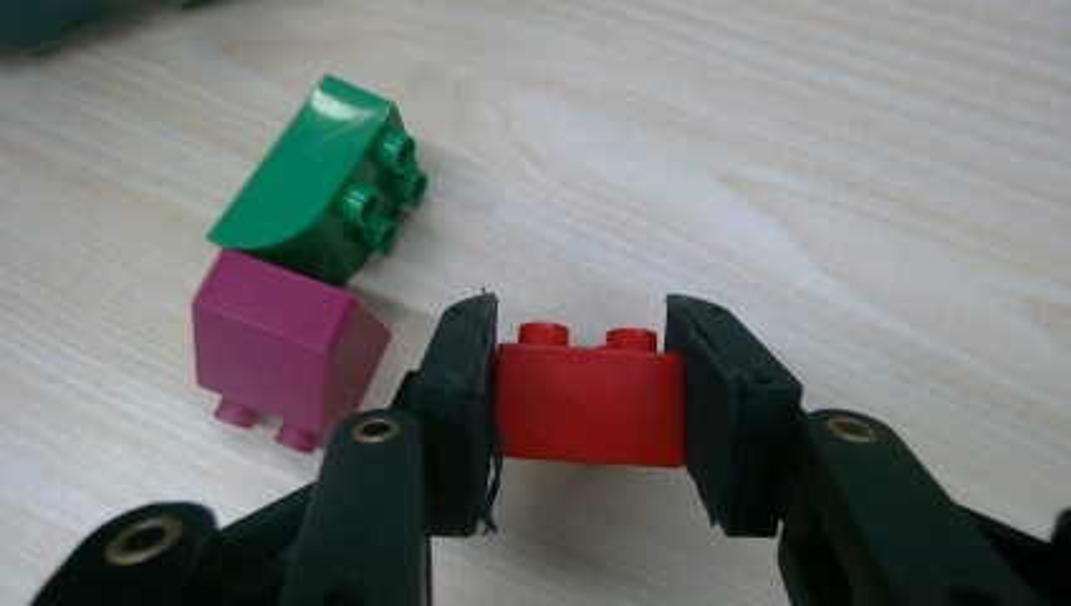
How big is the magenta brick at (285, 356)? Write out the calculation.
Real size ≈ 3.9 cm
Edges: (195, 320), (366, 388)
Apparent size = √((366 − 195)² + (388 − 320)²) = 184 px
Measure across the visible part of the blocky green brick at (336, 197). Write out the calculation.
Real size ≈ 3.7 cm
Edges: (271, 149), (395, 240)
Apparent size = √((395 − 271)² + (240 − 149)²) = 154 px
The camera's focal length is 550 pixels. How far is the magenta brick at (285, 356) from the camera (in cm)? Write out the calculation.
Distance = focal length × real size ÷ apparent size = 550 × 3.9 ÷ 184 = 11.7 cm
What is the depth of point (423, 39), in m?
0.172
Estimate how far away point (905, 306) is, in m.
0.145
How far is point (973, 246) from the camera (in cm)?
15.1
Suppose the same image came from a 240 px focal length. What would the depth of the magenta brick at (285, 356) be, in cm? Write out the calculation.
Distance = focal length × real size ÷ apparent size = 240 × 3.9 ÷ 184 = 5.1 cm
